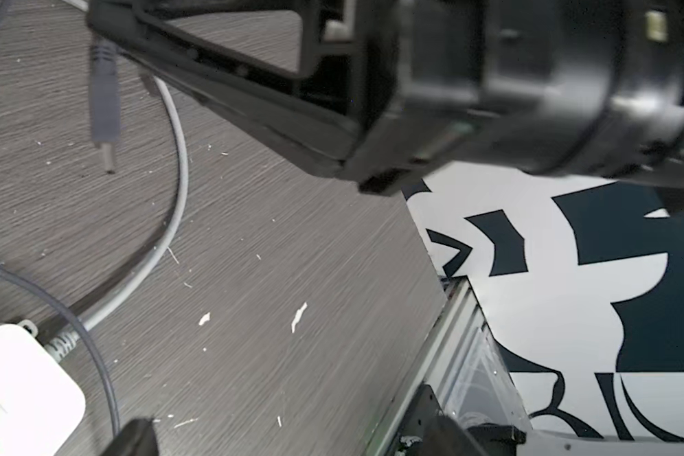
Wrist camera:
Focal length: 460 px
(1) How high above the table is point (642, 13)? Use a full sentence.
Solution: Relative to the table, the height of point (642, 13) is 324 mm.
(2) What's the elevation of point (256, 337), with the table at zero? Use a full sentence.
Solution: Relative to the table, the height of point (256, 337) is 0 mm.
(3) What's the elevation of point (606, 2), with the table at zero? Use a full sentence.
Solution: Relative to the table, the height of point (606, 2) is 319 mm.
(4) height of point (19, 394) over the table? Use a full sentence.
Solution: Point (19, 394) is 29 mm above the table.
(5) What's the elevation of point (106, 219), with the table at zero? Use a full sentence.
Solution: Point (106, 219) is 0 mm above the table.
